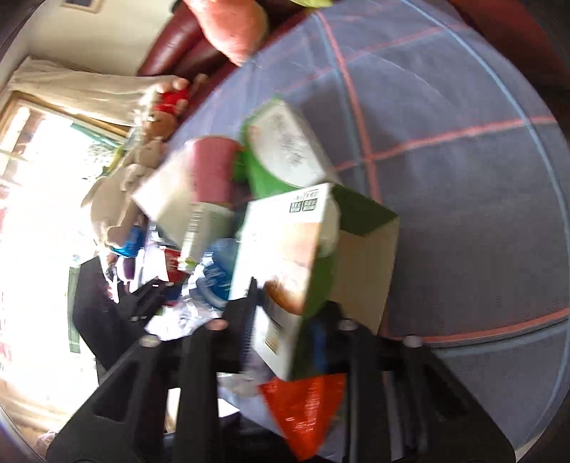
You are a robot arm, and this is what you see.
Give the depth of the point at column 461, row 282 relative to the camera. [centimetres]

10.9 centimetres

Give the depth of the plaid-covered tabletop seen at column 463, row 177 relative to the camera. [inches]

4.6 inches

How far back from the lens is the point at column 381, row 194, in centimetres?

16.3 centimetres

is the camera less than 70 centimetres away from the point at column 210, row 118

yes

